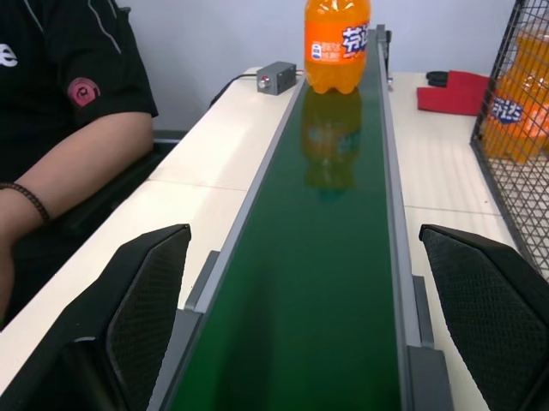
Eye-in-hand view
Input: hey which is further back, the small grey box at (276, 77) or the bottle at (336, 44)
Output: small grey box
Input: For the point at (266, 242) and the point at (111, 104), whose distance to the camera is larger?
Output: point at (111, 104)
Input: camera-to-point at (533, 51) minus camera-to-point at (33, 306)? (in meters) Number only.
Output: 0.05
Input: depth of the point at (518, 71) relative to the point at (476, 372), how much more
(in meters) Number only.
Output: 0.24
Input: Please report the distance between the lens and the point at (63, 14). (in meters) Number only.
Output: 0.48
